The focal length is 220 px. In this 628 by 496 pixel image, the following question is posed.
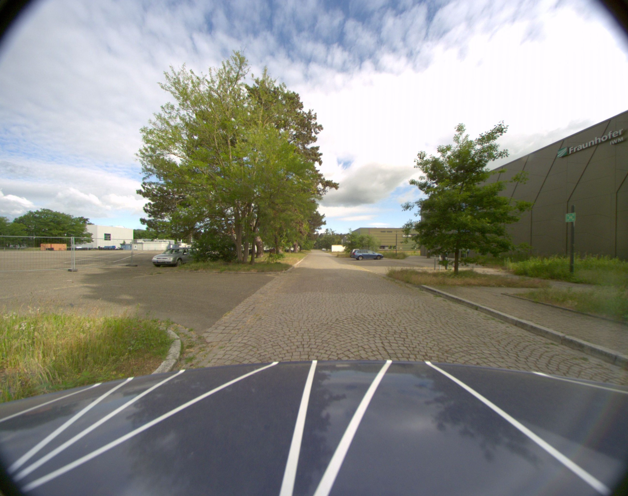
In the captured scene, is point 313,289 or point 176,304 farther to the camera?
point 313,289

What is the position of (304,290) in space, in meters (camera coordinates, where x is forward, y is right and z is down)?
(8.72, -0.42, 1.59)

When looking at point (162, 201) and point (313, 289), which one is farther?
point (162, 201)

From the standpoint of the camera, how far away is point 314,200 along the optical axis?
44.2 feet

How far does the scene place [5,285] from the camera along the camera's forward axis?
886 cm

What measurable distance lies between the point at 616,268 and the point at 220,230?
25.3 metres

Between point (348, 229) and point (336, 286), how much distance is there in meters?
34.7

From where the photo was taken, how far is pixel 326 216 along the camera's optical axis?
52.5 meters

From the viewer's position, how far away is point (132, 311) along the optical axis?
5765mm

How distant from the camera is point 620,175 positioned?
1393 centimetres

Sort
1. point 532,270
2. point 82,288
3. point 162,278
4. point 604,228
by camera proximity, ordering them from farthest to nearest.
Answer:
point 604,228
point 532,270
point 162,278
point 82,288

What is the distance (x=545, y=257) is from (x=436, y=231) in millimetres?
12628

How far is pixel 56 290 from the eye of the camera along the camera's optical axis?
321 inches

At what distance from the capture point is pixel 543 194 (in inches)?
736

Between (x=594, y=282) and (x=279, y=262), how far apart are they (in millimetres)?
19181

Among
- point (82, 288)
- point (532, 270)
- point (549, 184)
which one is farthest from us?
point (549, 184)

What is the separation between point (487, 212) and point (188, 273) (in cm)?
1590

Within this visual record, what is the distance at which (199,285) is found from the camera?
930 cm

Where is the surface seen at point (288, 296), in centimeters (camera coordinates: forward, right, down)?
(768, -94, 159)

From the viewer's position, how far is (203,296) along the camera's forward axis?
757 cm

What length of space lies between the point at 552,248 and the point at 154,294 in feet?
88.4

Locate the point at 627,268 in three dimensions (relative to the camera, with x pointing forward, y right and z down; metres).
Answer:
(11.66, 16.53, 0.97)

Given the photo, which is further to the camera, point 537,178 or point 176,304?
point 537,178
